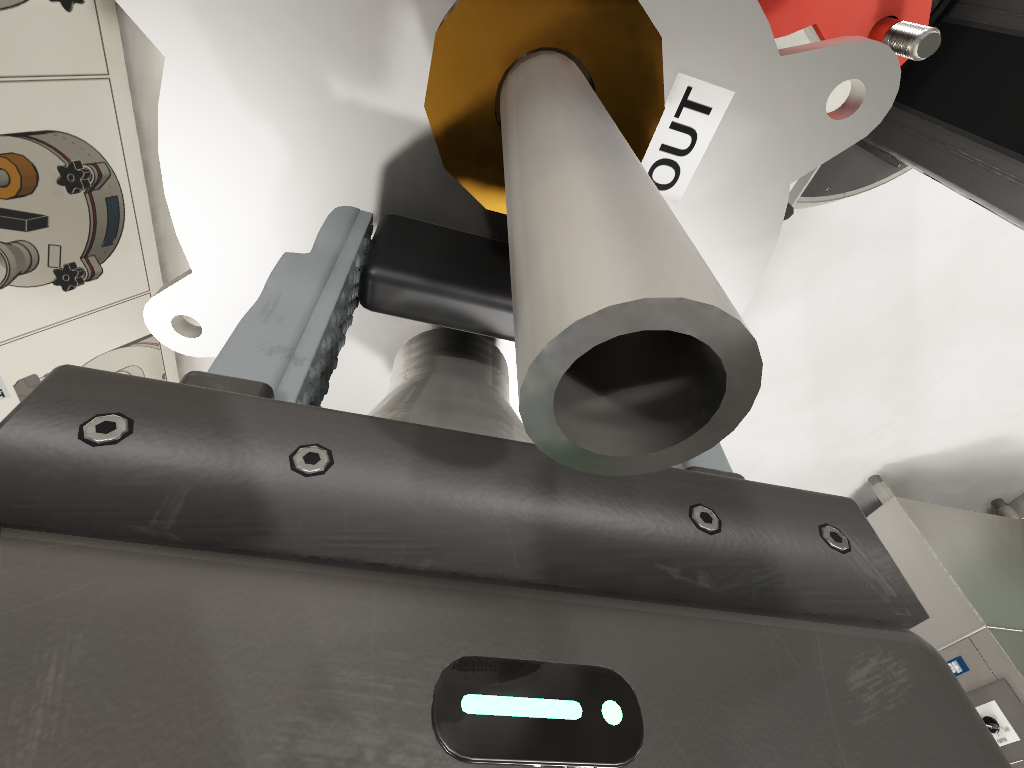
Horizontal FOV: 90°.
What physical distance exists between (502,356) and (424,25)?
9.8 cm

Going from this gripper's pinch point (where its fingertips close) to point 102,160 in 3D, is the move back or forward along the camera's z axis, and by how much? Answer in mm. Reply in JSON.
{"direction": "forward", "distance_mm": 66}

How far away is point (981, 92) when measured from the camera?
628 mm

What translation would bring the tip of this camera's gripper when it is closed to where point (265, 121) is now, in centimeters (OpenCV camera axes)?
(-5.5, -3.5, -1.8)

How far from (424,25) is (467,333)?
0.283ft

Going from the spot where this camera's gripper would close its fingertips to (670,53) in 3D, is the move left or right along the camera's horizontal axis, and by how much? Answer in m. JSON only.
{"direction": "right", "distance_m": 0.046}

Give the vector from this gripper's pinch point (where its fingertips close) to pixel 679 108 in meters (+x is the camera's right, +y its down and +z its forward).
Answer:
(0.051, -0.039, -0.017)

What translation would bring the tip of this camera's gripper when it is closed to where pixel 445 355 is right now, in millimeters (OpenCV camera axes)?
(-13, 23, 15)

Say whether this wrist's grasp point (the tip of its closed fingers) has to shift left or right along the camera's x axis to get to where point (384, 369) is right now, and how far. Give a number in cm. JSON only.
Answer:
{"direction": "left", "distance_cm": 3.8}

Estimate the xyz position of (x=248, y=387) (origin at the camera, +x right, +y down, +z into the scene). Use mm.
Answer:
(-39, 1, 76)

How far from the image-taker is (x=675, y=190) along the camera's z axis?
0.480ft

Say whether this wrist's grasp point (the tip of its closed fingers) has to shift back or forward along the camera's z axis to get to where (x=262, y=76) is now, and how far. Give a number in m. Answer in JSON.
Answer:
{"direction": "back", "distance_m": 0.024}

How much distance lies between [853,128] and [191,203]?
0.18 m

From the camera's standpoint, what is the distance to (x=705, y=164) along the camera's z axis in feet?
0.47

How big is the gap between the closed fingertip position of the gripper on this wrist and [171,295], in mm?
101

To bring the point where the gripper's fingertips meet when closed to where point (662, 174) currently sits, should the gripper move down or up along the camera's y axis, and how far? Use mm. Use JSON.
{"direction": "up", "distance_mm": 26}

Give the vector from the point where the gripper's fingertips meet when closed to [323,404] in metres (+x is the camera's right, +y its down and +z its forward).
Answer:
(-0.064, 0.040, 0.048)

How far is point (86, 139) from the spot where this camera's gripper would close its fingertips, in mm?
185

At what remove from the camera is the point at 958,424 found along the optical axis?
1.67 meters

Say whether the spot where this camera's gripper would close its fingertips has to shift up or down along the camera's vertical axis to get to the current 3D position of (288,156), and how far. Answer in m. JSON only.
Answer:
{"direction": "up", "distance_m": 0.028}
